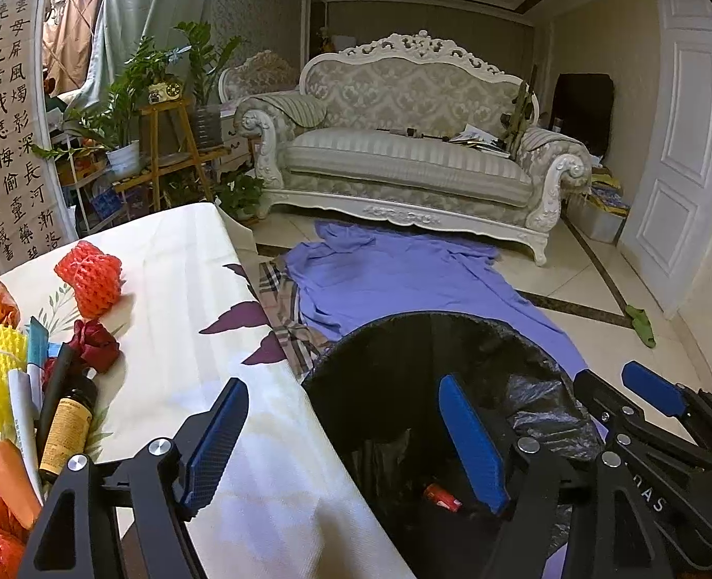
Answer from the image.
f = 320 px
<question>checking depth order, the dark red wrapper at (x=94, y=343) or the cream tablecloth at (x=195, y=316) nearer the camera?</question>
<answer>the dark red wrapper</answer>
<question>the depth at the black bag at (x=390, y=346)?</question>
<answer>12.5 inches</answer>
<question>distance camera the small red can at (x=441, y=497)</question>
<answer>11.7 inches</answer>
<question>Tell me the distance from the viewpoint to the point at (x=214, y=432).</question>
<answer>3.0 inches</answer>
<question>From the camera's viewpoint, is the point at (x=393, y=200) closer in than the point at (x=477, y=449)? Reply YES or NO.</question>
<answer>NO</answer>
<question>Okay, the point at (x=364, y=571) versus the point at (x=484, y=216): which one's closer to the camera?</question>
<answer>the point at (x=364, y=571)</answer>
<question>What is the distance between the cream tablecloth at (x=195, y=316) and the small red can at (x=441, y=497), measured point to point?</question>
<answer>12.7 inches</answer>
